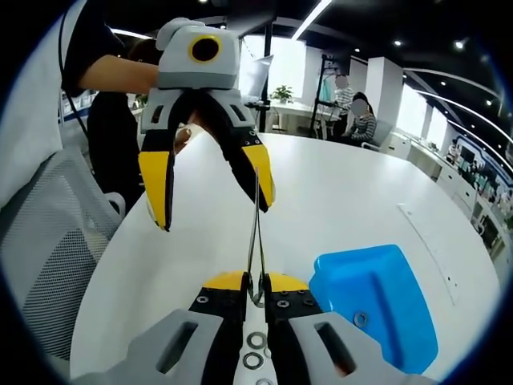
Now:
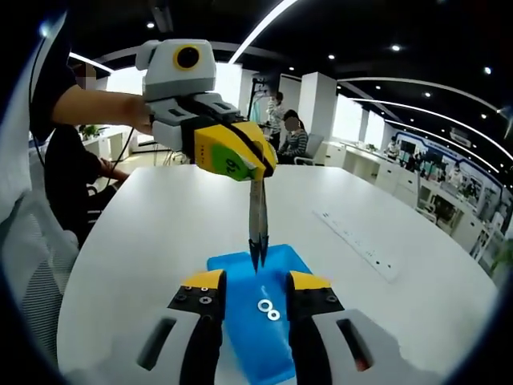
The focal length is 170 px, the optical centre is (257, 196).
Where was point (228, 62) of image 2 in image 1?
[291, 38]
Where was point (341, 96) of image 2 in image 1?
[407, 86]
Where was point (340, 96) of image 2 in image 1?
[405, 86]
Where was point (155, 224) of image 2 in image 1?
[227, 196]
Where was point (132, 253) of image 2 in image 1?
[194, 230]
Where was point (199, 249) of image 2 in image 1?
[286, 235]
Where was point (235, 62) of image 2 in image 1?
[298, 39]
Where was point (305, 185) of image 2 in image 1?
[386, 175]
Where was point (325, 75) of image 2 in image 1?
[391, 62]
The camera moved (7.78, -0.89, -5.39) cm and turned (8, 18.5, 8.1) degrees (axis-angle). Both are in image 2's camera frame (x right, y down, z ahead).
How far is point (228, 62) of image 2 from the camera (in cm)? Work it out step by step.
In image 1: (291, 38)
Lens distortion: too large to triangulate
Depth by eye: about 325.5 cm
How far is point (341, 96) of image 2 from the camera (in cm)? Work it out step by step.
In image 1: (407, 86)
Lens distortion: too large to triangulate
Depth by eye: about 409.8 cm
